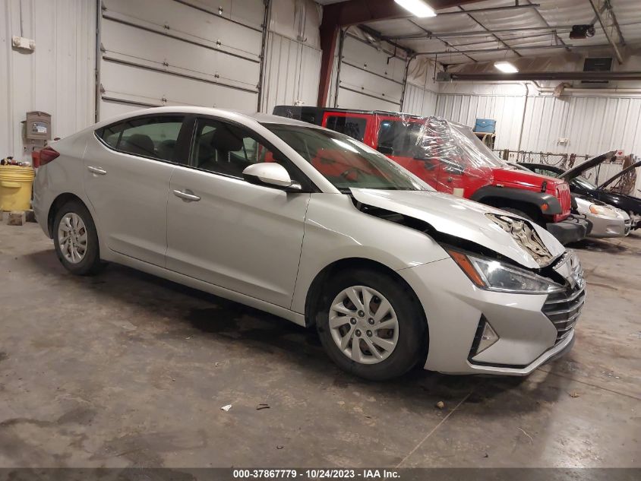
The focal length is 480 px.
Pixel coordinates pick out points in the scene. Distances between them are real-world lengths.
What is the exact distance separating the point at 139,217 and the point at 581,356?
3232 millimetres

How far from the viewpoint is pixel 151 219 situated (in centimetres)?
327

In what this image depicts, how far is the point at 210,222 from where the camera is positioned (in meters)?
2.99

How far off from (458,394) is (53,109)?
7.07 metres

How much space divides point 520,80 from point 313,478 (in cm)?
1524

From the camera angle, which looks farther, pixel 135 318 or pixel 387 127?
pixel 387 127

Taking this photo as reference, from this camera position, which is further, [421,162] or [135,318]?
[421,162]

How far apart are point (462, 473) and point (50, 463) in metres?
1.61

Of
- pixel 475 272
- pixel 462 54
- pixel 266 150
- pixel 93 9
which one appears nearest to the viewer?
pixel 475 272

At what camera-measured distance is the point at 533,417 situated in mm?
2448

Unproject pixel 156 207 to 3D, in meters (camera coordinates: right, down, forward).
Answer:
(-1.11, -0.23, 3.23)

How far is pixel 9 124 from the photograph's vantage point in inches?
261

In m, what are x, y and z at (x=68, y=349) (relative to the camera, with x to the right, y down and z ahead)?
(-1.43, 0.62, 2.70)

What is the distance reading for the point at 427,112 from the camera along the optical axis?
16.2 metres

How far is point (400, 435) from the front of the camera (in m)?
2.17

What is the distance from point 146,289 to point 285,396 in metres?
1.85

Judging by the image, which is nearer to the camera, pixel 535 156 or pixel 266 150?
pixel 266 150

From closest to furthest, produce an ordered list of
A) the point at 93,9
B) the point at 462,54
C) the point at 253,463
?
the point at 253,463, the point at 93,9, the point at 462,54

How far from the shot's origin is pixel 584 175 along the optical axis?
45.6ft

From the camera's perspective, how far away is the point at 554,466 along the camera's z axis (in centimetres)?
206

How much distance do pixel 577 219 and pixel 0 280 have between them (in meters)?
6.89

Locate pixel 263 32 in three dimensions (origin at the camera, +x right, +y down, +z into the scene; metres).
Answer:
(-1.18, -4.33, 9.93)

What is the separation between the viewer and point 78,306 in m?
3.32
